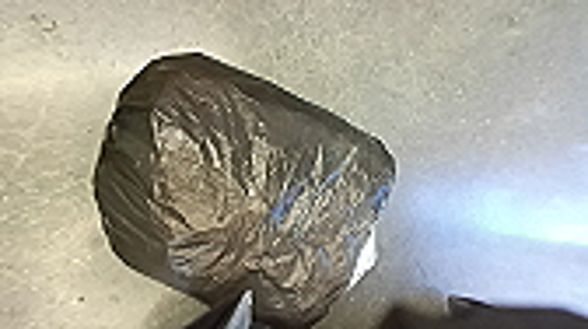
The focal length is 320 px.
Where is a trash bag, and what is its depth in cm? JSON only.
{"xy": [218, 176], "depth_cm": 32.3}
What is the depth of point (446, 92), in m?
0.74
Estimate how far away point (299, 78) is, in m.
0.58
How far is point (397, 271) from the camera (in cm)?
66.3
